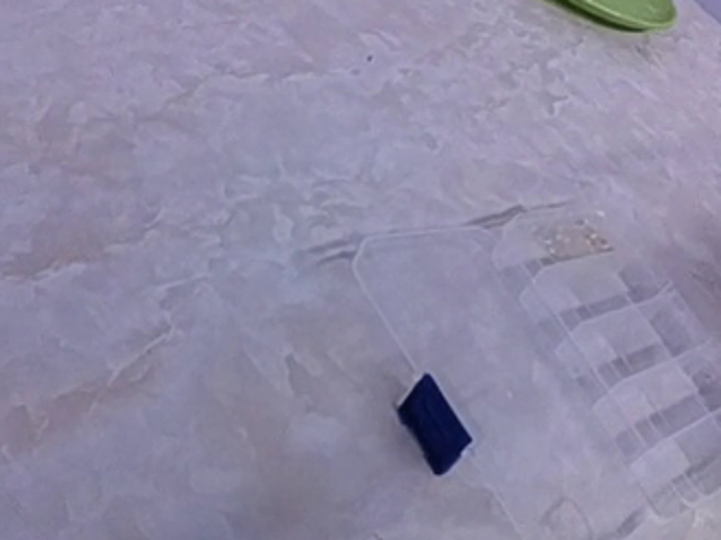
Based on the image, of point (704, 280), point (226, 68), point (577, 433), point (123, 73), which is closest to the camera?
point (577, 433)

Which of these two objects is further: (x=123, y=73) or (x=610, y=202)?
(x=610, y=202)

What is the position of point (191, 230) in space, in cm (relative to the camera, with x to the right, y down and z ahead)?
(-5.7, -1.4, 25.7)

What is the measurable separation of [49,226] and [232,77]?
113 mm

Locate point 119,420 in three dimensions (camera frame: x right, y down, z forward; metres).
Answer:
(-0.067, 0.040, 0.205)

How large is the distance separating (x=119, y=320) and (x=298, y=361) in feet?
0.18

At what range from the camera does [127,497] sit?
0.19 metres

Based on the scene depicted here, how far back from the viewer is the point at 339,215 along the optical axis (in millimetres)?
284

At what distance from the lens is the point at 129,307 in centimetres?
23.0

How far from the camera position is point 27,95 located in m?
0.27

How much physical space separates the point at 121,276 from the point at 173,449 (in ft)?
0.20

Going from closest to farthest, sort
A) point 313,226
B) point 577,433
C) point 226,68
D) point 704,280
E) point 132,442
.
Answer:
point 132,442 < point 577,433 < point 313,226 < point 226,68 < point 704,280

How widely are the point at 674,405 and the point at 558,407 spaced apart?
2.25 inches

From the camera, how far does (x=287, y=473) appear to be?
211 millimetres

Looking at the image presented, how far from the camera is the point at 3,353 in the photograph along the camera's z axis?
8.08 inches

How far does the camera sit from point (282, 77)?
329 millimetres

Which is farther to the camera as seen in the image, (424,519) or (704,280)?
(704,280)

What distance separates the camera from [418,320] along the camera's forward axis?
0.867 feet

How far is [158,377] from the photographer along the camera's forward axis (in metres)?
0.22

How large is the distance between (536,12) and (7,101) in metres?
0.33

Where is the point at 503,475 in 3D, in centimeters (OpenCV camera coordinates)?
(4.5, 6.4, 23.4)

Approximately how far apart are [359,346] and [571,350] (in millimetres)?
85

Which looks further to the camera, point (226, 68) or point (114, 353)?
point (226, 68)
